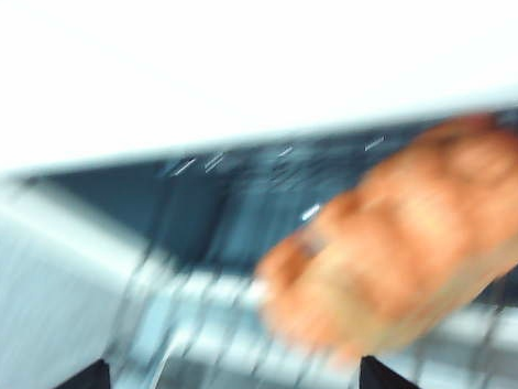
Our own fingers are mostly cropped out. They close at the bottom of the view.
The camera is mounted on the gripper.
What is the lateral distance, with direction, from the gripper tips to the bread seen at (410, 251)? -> It comes to 5 cm to the right.
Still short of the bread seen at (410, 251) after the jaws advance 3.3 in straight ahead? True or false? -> false
